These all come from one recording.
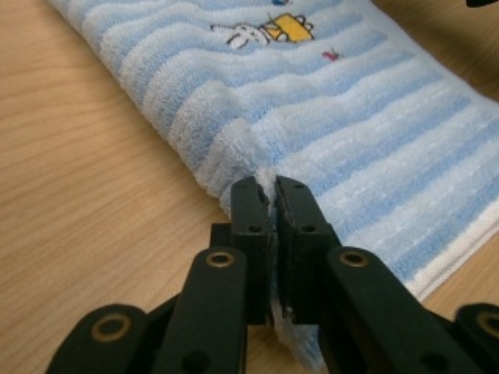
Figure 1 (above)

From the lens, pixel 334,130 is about 0.14 m away.
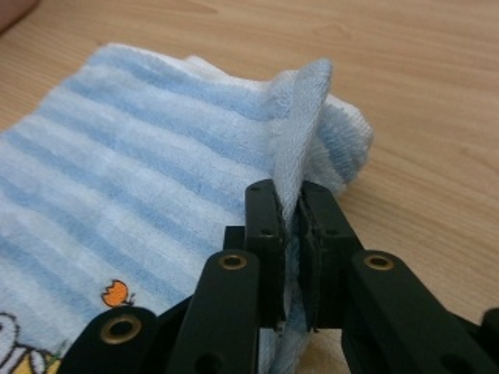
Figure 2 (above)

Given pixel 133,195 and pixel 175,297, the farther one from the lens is pixel 133,195.
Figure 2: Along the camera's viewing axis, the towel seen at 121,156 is 0.12 m out.
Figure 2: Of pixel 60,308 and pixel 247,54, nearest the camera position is pixel 60,308.
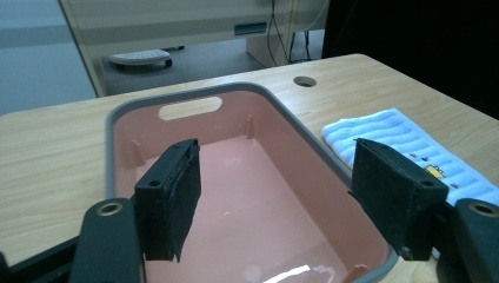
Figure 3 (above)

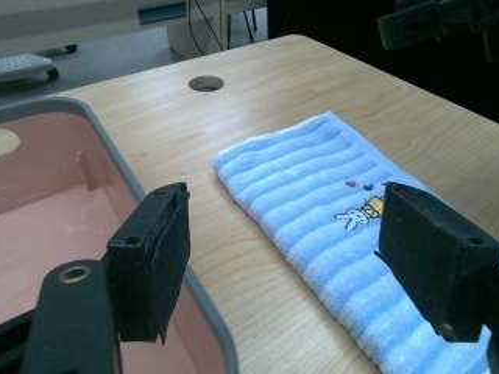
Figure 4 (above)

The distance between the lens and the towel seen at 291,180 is 0.31 m.
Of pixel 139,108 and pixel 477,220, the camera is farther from pixel 139,108.
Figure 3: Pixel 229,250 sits 0.25 m from the camera.
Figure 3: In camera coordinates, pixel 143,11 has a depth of 1.23 m.
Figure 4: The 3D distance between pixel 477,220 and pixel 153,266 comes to 0.32 m.
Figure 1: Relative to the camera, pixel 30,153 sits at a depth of 0.13 m.
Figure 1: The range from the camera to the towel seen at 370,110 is 0.16 m.
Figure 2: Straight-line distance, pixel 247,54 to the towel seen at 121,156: 0.10 m.
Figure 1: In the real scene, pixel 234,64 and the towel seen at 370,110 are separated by 0.06 m, point to point.
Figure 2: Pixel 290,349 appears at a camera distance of 0.08 m.
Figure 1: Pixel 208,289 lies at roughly 0.06 m from the camera.
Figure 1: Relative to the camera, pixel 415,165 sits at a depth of 0.14 m.
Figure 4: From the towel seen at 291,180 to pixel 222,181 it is 0.07 m.
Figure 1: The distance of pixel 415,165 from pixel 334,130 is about 0.03 m.
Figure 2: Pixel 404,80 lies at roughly 0.16 m from the camera.
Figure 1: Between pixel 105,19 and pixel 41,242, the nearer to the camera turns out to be pixel 41,242.
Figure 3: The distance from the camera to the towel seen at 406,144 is 0.38 m.
